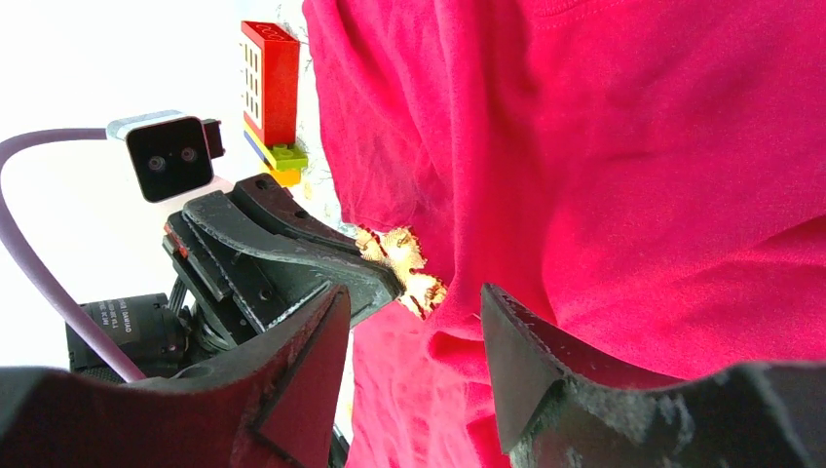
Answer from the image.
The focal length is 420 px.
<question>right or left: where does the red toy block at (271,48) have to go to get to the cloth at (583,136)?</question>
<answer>Right</answer>
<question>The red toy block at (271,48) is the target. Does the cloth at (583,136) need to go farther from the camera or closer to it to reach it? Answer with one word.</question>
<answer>Farther</answer>
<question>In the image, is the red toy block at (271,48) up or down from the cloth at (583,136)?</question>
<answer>Up</answer>
